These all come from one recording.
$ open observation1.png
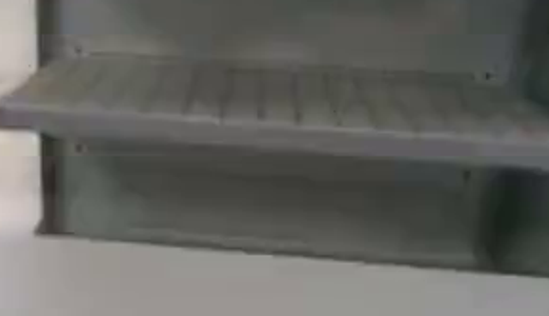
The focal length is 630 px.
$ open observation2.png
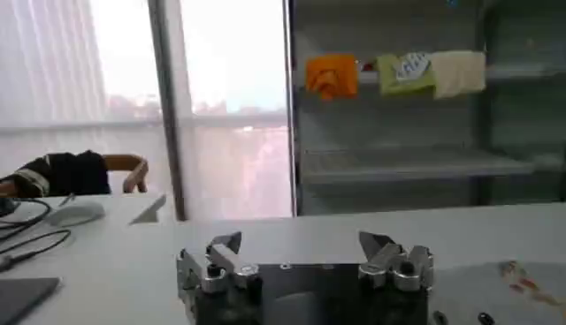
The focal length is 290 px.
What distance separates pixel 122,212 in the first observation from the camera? It's 1.35 m away.
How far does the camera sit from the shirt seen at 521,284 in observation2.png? It's about 0.34 m away.
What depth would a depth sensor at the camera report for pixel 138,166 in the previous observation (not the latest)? I'd say 1.31 m.
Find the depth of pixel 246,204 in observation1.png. Approximately 1.34 m.
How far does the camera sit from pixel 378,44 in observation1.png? That's 1.27 m.
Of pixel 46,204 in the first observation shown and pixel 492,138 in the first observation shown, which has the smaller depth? It looks like pixel 492,138 in the first observation shown is nearer.
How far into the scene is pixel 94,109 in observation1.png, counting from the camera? Depth: 0.93 m.
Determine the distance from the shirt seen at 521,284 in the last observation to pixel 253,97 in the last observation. I get 1.46 m.
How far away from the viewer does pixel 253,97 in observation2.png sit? Roughly 1.63 m from the viewpoint.
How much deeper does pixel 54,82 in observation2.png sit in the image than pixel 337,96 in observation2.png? My estimate is 0.61 m.
